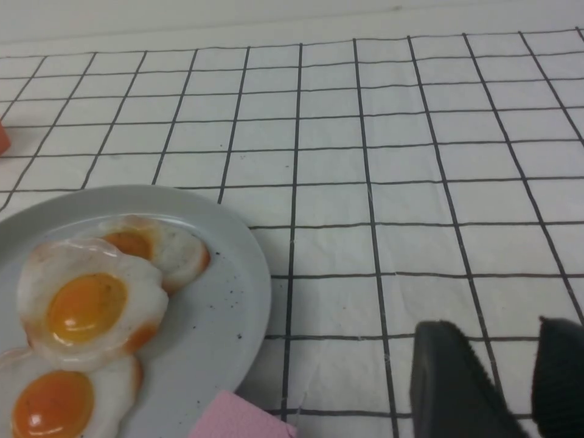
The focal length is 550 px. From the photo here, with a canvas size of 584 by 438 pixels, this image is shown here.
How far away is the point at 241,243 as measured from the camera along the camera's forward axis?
30.5 centimetres

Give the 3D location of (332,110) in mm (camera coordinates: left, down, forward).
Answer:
(-31, -83, 423)

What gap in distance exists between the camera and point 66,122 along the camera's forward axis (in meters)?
0.43

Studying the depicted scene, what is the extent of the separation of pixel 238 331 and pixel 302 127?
186 millimetres

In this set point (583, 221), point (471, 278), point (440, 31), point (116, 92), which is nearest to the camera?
point (471, 278)

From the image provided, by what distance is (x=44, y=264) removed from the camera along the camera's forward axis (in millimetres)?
289

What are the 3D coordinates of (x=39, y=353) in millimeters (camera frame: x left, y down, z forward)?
(122, 65, 263)

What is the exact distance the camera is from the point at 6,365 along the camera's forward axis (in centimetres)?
26.1

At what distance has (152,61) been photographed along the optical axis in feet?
1.64

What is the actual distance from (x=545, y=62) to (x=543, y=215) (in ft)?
0.62

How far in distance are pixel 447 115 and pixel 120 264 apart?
0.838 ft

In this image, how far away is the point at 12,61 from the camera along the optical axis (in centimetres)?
51.7

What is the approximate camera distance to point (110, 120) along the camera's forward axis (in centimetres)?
43.0

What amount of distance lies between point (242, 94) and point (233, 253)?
0.18 metres

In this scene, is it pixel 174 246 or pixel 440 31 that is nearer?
pixel 174 246

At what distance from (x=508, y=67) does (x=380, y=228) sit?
8.56 inches

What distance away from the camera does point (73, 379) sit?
250 mm

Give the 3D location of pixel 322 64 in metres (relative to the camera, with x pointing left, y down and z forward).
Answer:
(-0.026, -0.133, 0.477)

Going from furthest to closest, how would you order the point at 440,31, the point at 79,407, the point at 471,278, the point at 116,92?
1. the point at 440,31
2. the point at 116,92
3. the point at 471,278
4. the point at 79,407

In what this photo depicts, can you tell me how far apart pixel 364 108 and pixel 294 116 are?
2.08 inches

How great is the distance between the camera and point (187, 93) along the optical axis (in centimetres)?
45.4

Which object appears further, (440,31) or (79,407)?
(440,31)

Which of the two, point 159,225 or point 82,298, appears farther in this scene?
point 159,225
